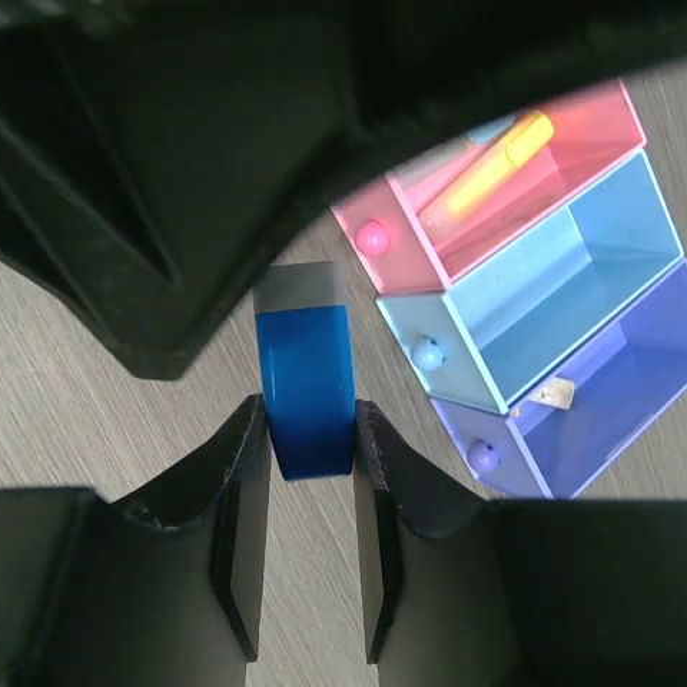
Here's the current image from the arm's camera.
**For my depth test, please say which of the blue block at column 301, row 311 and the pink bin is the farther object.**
pink bin

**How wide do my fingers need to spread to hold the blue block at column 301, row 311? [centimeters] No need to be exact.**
2

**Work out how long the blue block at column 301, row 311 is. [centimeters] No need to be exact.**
5

